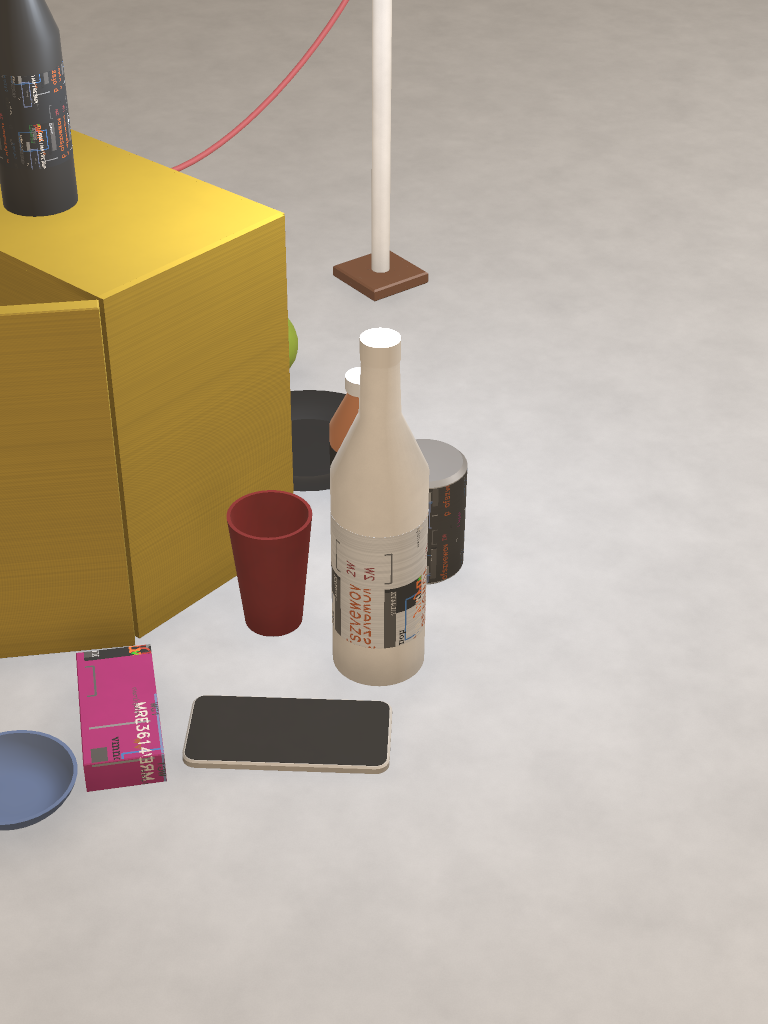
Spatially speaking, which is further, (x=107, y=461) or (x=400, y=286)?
(x=400, y=286)

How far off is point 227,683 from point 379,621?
0.141 meters

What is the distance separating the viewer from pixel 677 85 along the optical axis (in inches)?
94.51

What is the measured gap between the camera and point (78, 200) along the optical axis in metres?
1.302

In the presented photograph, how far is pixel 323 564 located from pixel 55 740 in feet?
1.054

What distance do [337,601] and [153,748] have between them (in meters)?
0.187

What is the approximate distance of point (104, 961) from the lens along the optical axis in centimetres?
107.6

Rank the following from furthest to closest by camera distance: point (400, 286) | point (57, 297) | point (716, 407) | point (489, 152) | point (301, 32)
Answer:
point (301, 32) > point (489, 152) > point (400, 286) > point (716, 407) > point (57, 297)

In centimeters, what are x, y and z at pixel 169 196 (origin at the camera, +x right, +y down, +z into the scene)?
(-17.5, -25.7, 131.0)

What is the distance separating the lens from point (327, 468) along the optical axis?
5.093 ft

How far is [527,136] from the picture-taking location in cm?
223.7

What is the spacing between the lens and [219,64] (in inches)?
96.84

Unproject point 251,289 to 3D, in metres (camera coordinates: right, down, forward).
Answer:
(-0.106, -0.178, 1.285)

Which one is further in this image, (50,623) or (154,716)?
(50,623)

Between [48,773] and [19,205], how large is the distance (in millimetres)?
446

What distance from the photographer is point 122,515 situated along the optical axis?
1279mm

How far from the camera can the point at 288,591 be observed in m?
1.324

